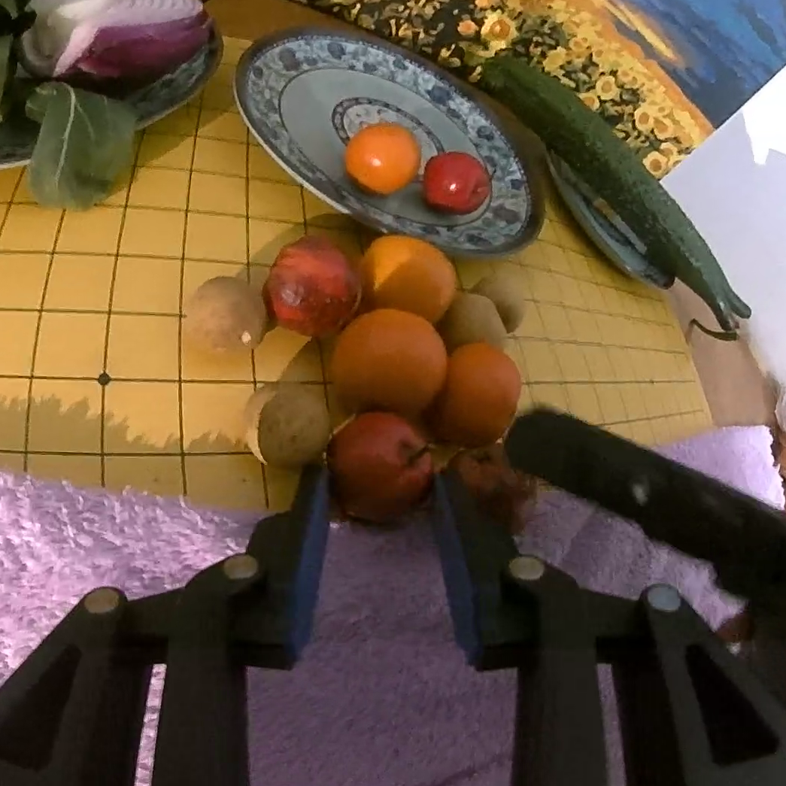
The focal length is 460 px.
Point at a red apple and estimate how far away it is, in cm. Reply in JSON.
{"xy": [381, 462], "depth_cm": 11.6}
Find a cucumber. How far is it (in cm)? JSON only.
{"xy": [607, 165], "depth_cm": 26.5}
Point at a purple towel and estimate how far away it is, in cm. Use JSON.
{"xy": [20, 563], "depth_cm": 8.1}
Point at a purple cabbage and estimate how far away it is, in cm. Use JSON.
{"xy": [133, 37], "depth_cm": 11.5}
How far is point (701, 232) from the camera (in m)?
0.392
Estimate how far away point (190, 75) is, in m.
0.165
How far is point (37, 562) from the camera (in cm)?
8.4
